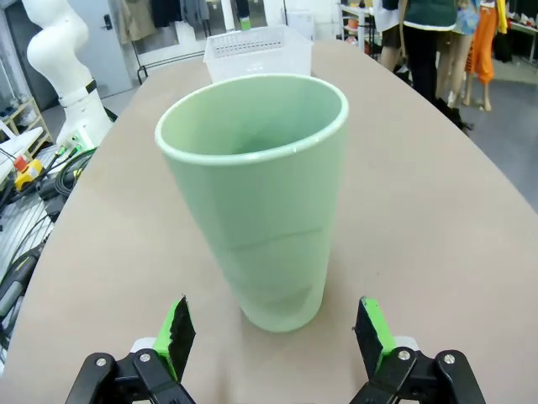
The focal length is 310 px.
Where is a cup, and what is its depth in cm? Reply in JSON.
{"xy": [260, 202], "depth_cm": 11.5}
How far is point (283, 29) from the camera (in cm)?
71.7
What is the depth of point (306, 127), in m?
0.165
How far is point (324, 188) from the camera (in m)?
0.125
